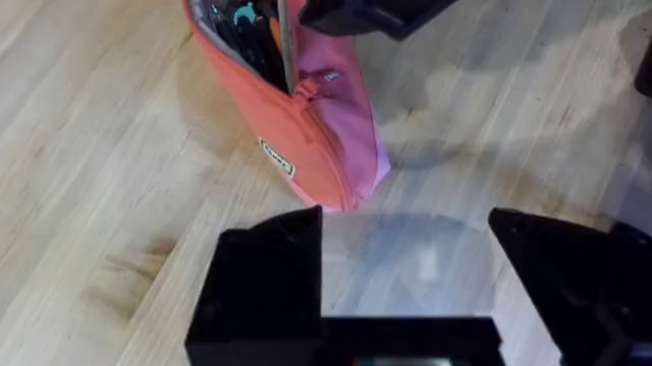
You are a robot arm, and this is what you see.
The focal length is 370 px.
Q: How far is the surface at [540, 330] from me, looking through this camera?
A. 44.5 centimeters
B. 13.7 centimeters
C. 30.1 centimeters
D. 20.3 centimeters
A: C.
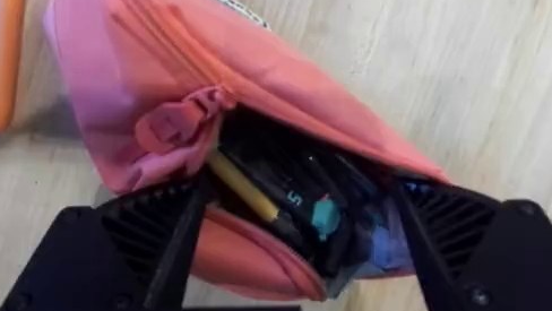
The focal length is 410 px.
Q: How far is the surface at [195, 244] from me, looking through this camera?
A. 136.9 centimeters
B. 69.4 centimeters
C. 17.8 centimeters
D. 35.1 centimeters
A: C.
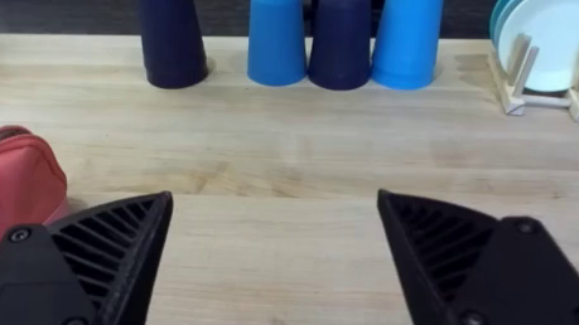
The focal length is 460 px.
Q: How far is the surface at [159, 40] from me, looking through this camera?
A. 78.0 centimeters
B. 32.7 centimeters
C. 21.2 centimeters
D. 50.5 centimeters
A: D.
